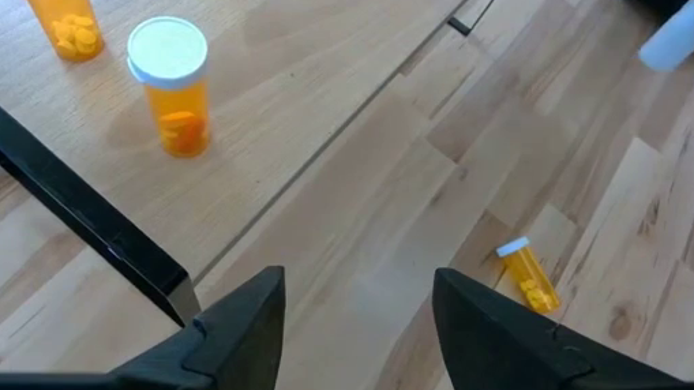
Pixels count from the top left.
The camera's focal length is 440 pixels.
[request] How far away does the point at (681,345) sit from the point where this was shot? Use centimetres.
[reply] It's 39.3 cm away.
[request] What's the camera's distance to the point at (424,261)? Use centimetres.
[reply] Estimated at 36.7 cm.
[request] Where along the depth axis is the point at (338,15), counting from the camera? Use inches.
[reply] 9.9 in from the camera.
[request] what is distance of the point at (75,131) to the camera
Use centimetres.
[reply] I'd say 19.2 cm.
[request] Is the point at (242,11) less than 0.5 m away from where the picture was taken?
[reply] yes
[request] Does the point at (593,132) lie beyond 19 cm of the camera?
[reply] yes
